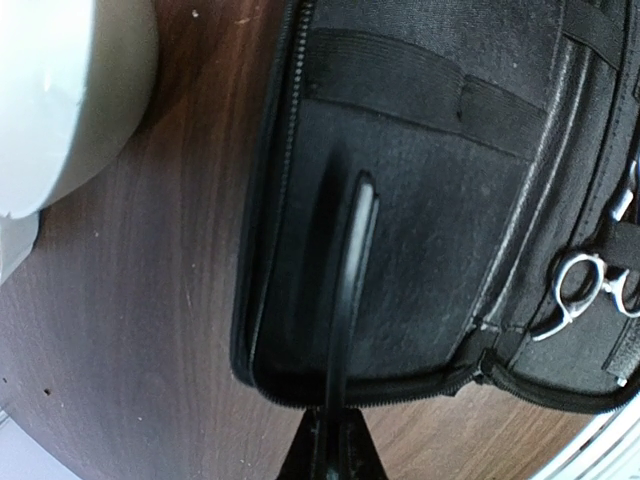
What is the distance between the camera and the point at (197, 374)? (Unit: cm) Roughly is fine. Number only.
18
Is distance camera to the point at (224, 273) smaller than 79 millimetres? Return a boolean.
False
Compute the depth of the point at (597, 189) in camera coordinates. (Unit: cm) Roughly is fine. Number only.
10
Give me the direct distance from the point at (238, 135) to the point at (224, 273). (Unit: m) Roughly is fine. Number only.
0.06
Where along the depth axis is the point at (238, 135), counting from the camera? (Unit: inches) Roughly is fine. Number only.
5
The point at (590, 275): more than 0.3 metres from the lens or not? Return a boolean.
False
